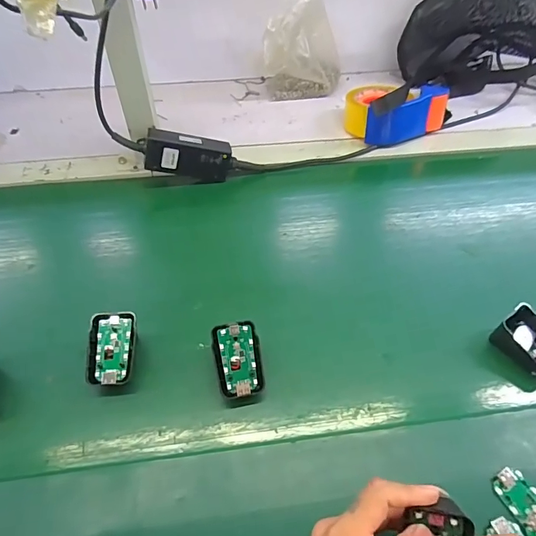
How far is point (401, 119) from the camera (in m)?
0.64
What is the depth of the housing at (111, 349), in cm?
40.8
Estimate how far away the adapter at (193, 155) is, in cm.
57.8
